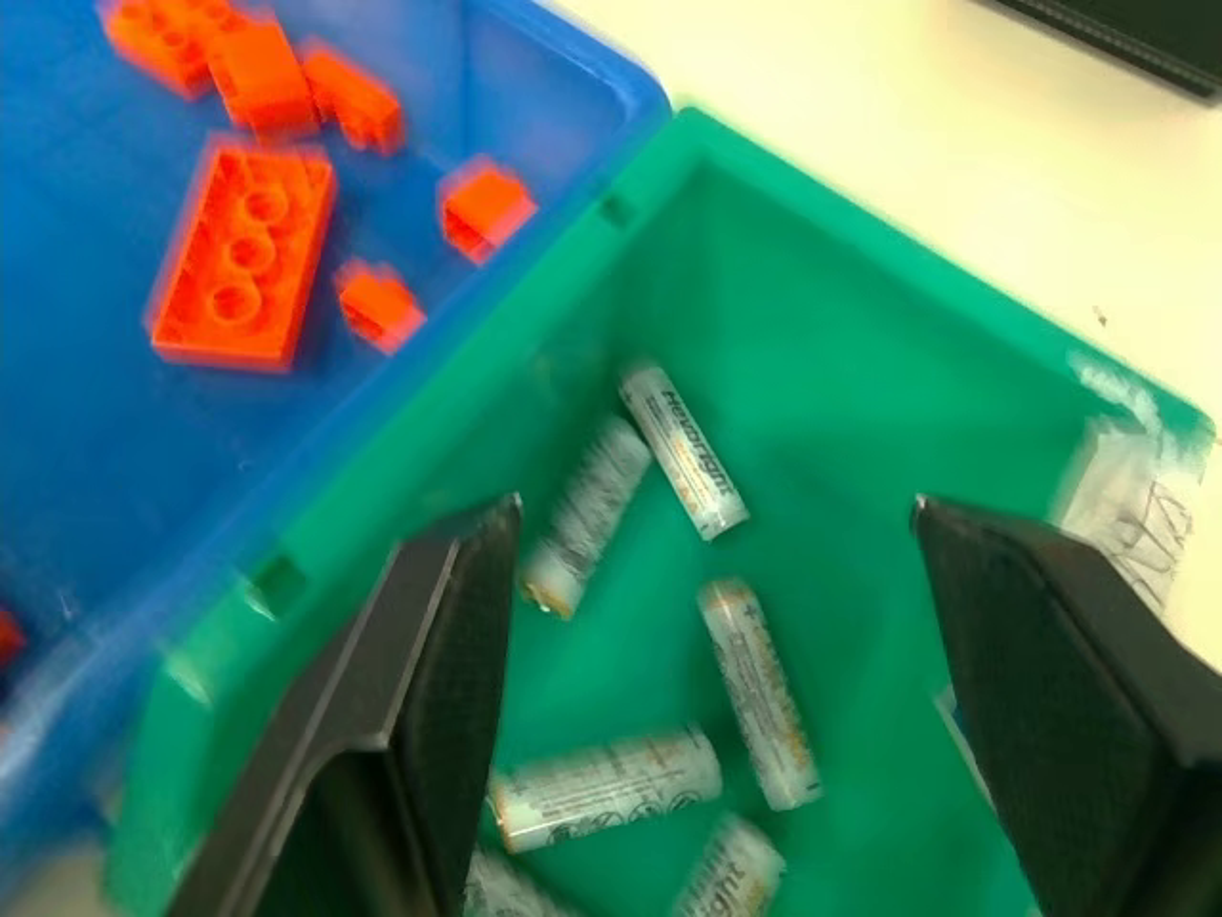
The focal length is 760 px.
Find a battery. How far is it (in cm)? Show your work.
Position in the image: (707, 491)
Edges: (635, 370), (728, 528)
Span in pixels = √((728 - 635)² + (528 - 370)²) = 183 px
True span ≈ 4.9 cm
Depth = focal length × true span / span in pixels = 760 × 4.9 / 183 = 20.3 cm
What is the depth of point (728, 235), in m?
0.16
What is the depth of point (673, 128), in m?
0.15
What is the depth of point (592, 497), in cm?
20.0
